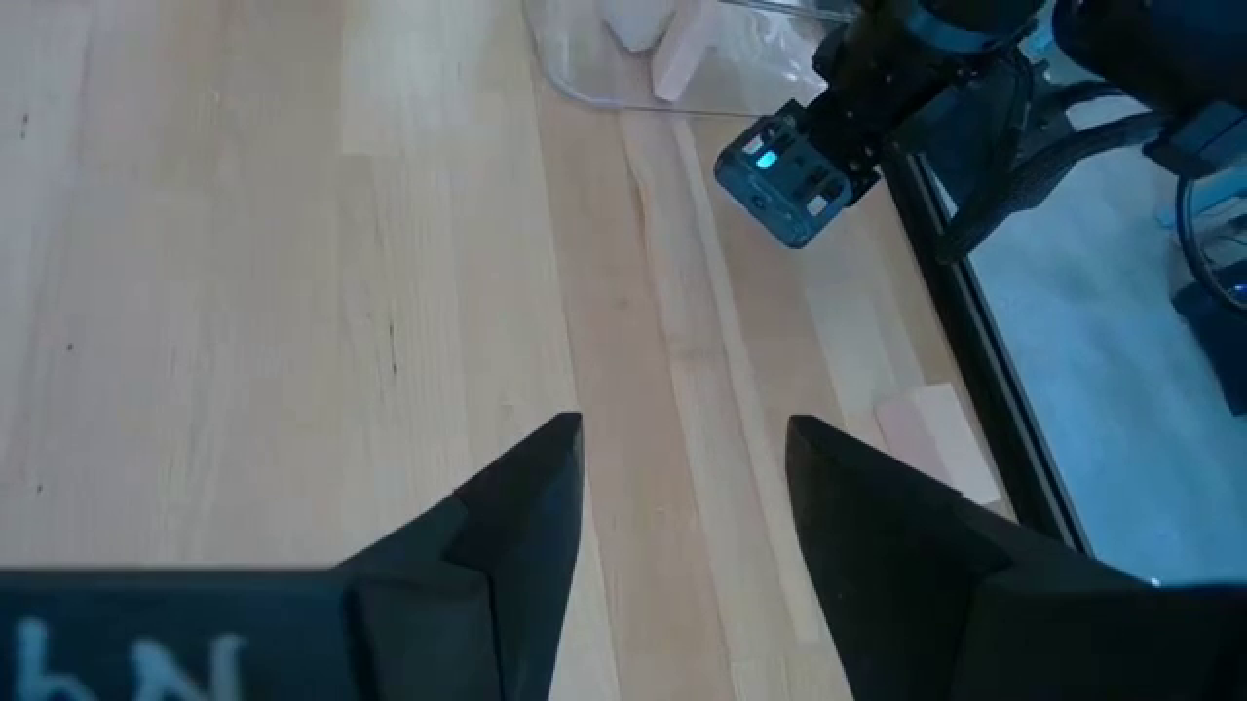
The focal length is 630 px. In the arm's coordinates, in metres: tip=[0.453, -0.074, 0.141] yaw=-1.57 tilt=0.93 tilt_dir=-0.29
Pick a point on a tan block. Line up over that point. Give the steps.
Tan block: pixel (936, 439)
Where the gripper would land: (508, 588)
Error right in the image ≈ 0.191 m
Error up in the image ≈ 0.073 m
Image right, in the arm's axes = (cos(yaw), sin(yaw)) = (cos(-1.57), sin(-1.57)) = (0.001, -1.000)
Image up, in the arm's axes = (-sin(yaw), cos(yaw)) = (1.000, 0.001)
Move = error right × image right + error up × image up = 0.191 × (0.001, -1.000) + 0.073 × (1.000, 0.001) = (0.073, -0.191) m
Goal = tip + move = (0.453, -0.074) + (0.073, -0.191) = (0.526, -0.265) m
Distance to move = √(0.073² + (-0.191)²) = 0.204 m
Lined up before the move (within 0.02 m)? 0.204 ≥ 0.02, so no
